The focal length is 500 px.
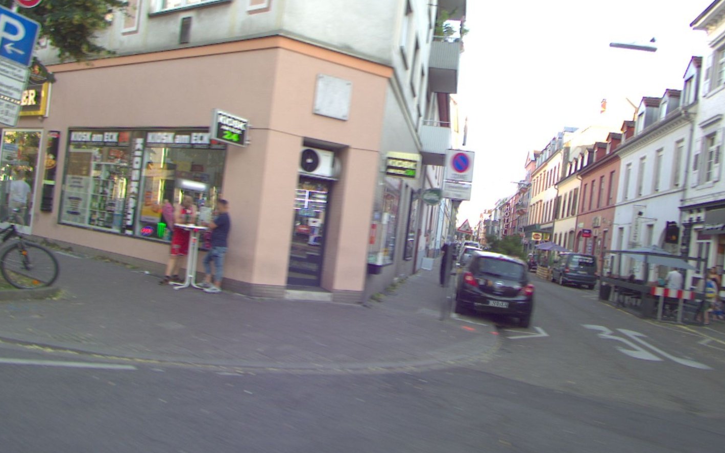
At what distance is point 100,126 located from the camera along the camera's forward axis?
39.9 ft

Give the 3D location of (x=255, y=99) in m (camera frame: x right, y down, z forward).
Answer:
(-1.93, -2.22, 9.35)

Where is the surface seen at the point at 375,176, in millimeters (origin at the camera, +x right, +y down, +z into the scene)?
(266, -930, 9841)

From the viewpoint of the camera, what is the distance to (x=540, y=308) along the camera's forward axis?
15054mm

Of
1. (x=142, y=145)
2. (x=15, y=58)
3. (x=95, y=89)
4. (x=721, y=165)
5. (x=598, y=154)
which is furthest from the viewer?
(x=598, y=154)

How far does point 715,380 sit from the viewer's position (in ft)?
24.5

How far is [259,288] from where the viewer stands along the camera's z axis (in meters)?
9.06

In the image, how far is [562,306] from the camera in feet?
52.3

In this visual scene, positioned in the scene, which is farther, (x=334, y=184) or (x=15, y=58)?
(x=334, y=184)

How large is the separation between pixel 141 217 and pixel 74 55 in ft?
12.3

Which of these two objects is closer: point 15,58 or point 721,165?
point 15,58

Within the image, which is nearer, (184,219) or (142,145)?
(184,219)

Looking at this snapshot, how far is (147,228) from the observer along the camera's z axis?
11.0 meters

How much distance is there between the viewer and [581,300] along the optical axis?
62.8ft

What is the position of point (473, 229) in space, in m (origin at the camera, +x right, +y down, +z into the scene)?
(5.48, 0.13, 24.61)

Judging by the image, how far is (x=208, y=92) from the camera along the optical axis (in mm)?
10044

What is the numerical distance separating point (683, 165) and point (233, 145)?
71.5 ft

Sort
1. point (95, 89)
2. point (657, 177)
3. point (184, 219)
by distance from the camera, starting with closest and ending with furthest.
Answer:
point (184, 219) → point (95, 89) → point (657, 177)

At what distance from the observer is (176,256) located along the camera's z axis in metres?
9.46

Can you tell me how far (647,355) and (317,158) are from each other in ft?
23.5

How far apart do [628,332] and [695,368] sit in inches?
144

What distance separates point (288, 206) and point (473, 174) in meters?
3.54

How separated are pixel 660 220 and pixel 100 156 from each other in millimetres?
24456
